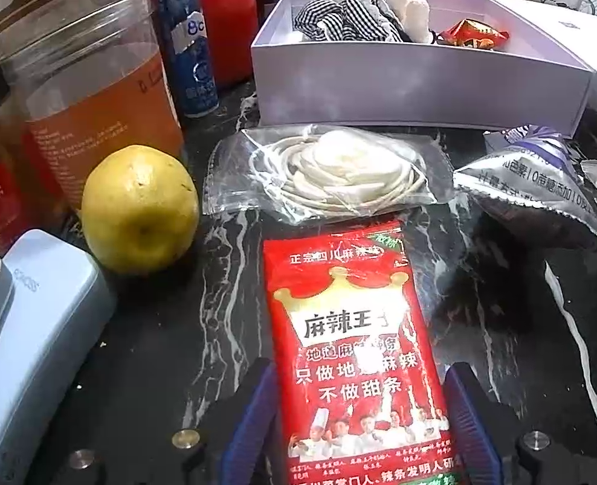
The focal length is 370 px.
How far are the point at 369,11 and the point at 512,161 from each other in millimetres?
235

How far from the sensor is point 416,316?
4.95 inches

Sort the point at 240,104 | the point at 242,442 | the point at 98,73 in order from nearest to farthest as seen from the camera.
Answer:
the point at 242,442
the point at 98,73
the point at 240,104

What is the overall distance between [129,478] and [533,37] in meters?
0.37

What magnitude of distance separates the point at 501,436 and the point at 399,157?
138 millimetres

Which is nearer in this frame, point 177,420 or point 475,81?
point 177,420

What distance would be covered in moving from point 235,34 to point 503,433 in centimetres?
30.3

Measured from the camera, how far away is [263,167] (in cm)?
17.9

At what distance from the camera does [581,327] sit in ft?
0.39

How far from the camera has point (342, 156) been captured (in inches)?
6.97

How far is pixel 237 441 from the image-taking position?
77 mm

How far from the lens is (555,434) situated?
9.5 cm

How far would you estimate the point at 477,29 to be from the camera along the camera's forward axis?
290mm

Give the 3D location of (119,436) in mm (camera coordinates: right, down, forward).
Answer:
(-70, 70, 114)

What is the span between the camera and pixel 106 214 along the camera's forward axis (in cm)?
12.8

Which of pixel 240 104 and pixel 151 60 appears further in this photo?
pixel 240 104

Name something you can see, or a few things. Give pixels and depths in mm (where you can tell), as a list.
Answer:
- small red wrapper (471, 32): 294 mm
- cord (335, 171)
- dark marbled table (529, 346): 119 mm
- lilac box (420, 87): 201 mm
- checked cloth (347, 17): 276 mm
- red snack packet (359, 389): 109 mm

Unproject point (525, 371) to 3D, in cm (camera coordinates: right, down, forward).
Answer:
(8.3, 4.8, 11.3)
